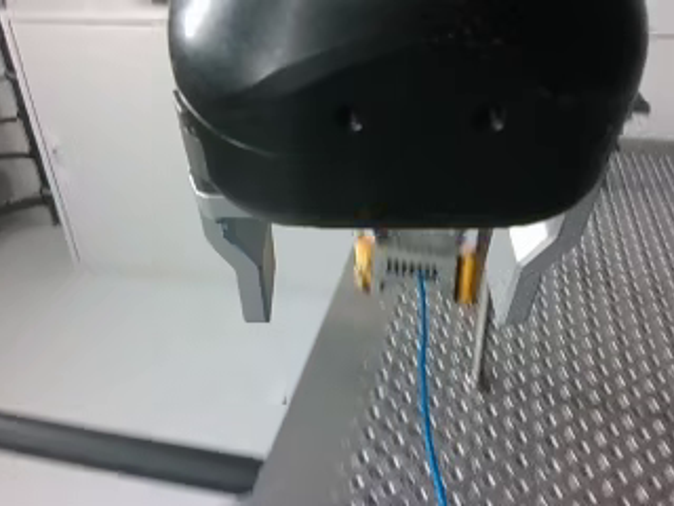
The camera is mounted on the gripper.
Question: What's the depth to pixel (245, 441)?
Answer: 51.1 inches.

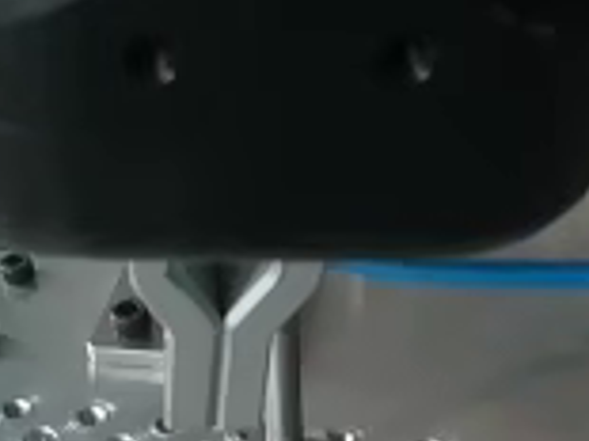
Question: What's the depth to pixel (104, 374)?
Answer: 11.5 inches.

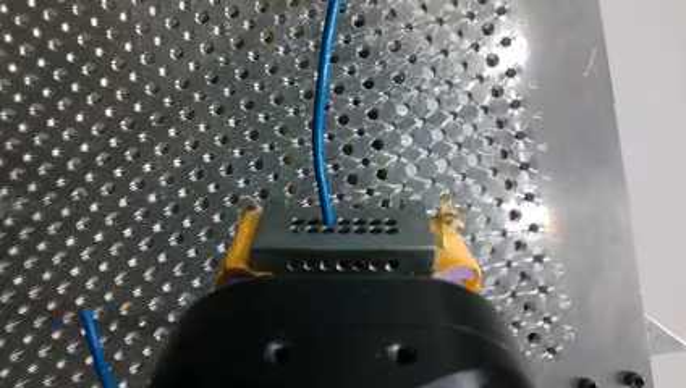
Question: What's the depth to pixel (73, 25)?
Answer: 12.8 inches.

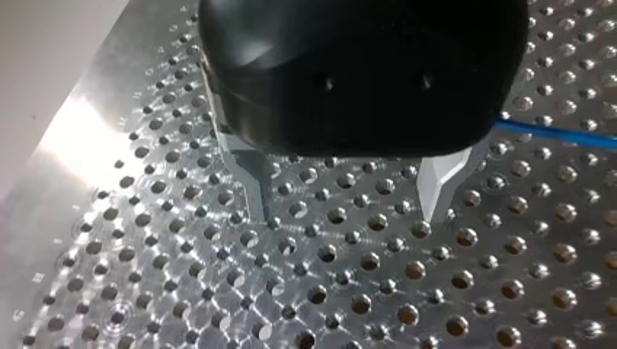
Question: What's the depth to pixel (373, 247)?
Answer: 8.2 inches.

